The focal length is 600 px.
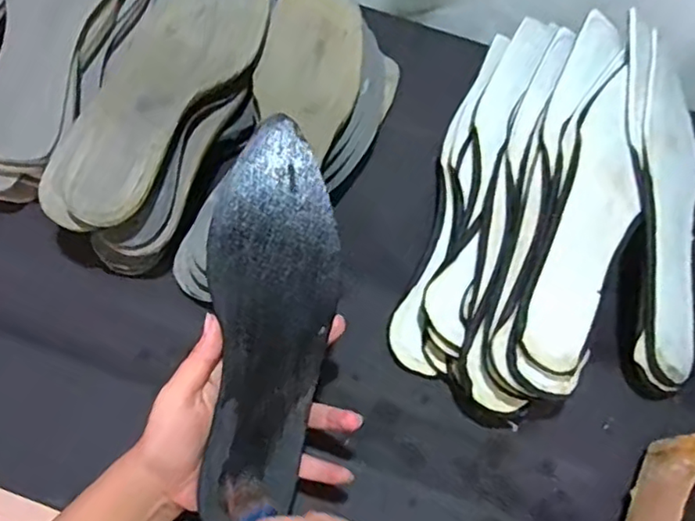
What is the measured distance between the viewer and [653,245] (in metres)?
0.467

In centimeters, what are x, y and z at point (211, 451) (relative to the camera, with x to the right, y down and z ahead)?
(-8.4, 11.8, 34.7)

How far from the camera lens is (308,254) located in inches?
14.17

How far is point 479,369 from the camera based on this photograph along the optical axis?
15.89 inches

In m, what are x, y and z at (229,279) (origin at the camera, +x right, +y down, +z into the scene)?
(-0.073, 0.013, 0.355)

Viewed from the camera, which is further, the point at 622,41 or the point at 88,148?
the point at 622,41

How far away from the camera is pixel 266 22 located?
47.9cm

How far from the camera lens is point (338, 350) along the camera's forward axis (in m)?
0.441

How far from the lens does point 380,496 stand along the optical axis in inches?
15.88

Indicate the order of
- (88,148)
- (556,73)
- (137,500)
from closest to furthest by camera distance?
(137,500) → (88,148) → (556,73)

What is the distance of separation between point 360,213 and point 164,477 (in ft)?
0.871

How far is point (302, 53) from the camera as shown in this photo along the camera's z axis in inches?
19.45

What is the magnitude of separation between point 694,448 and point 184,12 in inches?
18.08

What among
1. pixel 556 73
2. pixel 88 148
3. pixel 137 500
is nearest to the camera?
pixel 137 500

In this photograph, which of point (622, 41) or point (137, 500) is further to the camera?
point (622, 41)

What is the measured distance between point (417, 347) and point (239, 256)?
15.9 cm

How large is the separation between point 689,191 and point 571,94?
5.00 inches

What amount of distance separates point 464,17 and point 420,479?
21.75 inches

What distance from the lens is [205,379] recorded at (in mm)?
343

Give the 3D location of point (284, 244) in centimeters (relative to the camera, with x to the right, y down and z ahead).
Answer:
(-4.0, -0.7, 35.9)

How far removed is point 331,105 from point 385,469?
273 mm

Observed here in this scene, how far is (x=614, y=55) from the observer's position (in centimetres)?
50.5
